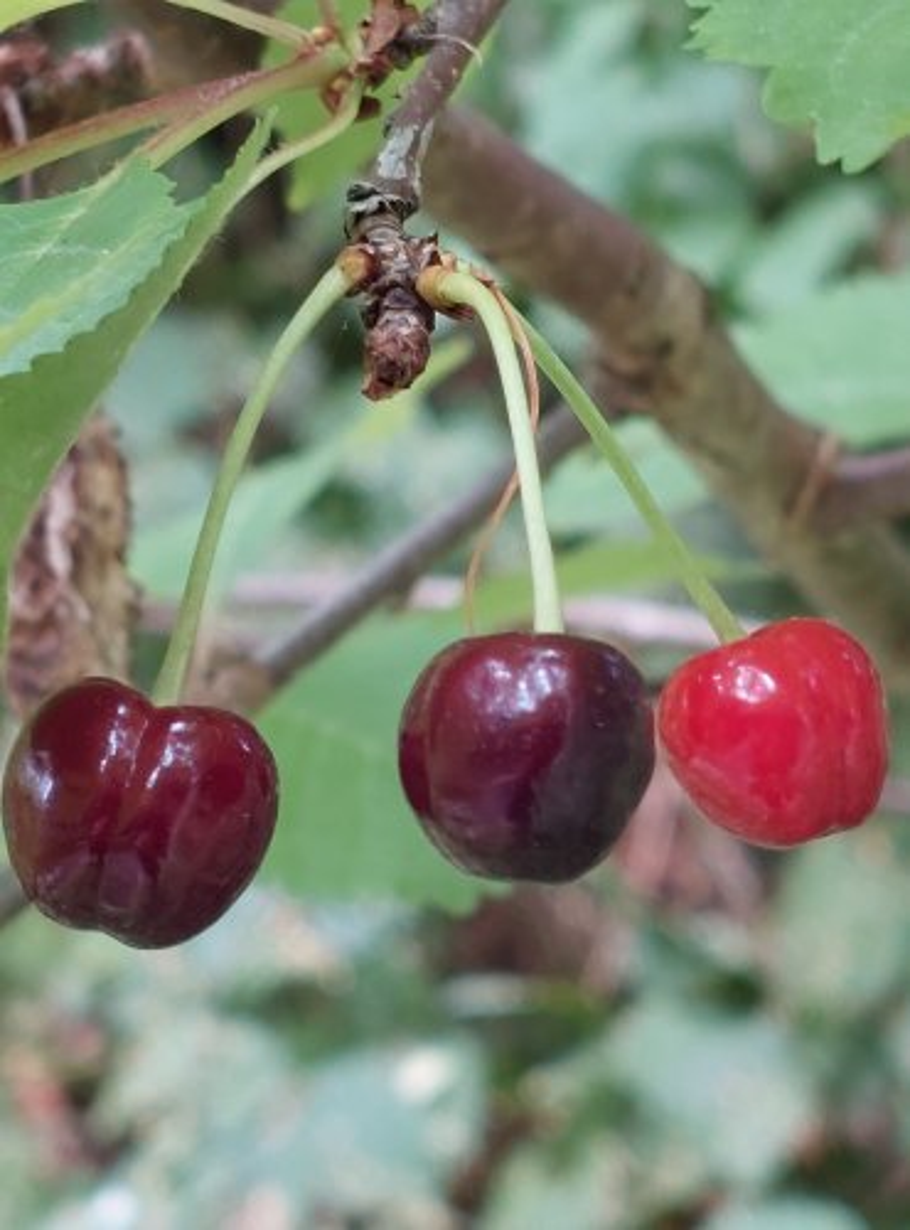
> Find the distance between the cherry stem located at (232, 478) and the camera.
Approximately 25.8 centimeters.
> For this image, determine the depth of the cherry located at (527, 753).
Approximately 25.1 centimeters.
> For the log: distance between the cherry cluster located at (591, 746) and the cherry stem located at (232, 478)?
Approximately 3.6 centimeters.
